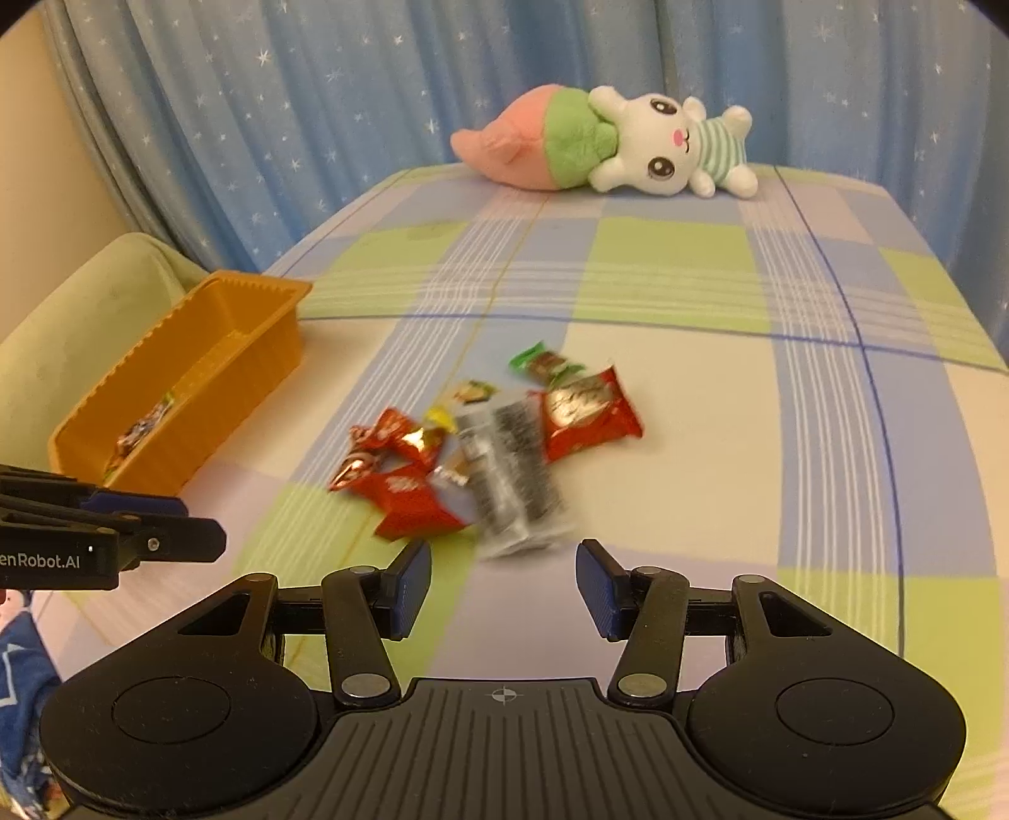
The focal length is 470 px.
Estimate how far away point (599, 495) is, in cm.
24.0
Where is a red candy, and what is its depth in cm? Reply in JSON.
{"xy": [590, 411], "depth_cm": 24.3}
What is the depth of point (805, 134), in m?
0.470
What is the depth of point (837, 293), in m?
0.298
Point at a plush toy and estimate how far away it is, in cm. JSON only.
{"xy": [555, 137], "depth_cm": 42.5}
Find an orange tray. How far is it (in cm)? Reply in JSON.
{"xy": [187, 360], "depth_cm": 42.3}
